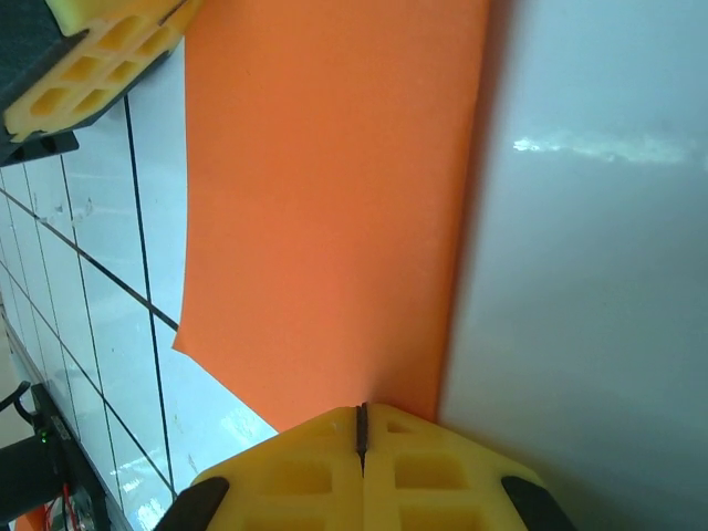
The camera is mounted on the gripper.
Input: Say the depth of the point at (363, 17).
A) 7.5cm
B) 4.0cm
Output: A)
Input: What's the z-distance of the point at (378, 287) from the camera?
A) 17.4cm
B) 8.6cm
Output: B)
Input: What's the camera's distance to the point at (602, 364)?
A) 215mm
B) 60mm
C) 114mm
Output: B)
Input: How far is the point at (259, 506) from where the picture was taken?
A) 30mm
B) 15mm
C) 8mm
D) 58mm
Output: D)
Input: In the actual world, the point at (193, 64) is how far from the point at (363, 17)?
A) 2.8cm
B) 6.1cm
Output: B)
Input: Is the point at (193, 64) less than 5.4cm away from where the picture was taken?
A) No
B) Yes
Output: A)
